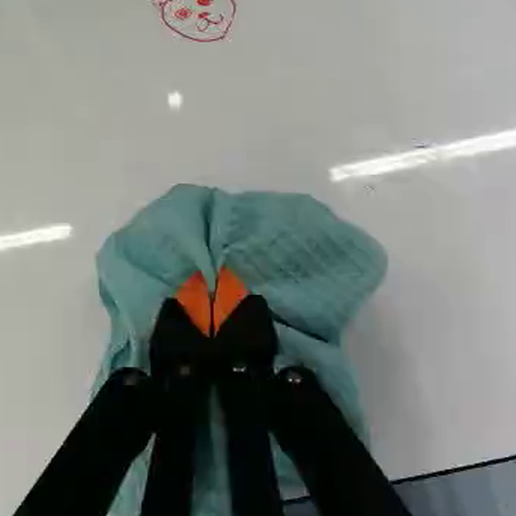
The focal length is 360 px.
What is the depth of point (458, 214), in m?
0.261
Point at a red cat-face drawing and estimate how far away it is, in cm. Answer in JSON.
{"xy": [200, 11], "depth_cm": 36.4}
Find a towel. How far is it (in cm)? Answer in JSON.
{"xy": [294, 254], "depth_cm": 18.8}
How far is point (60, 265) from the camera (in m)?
0.287
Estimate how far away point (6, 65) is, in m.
0.371
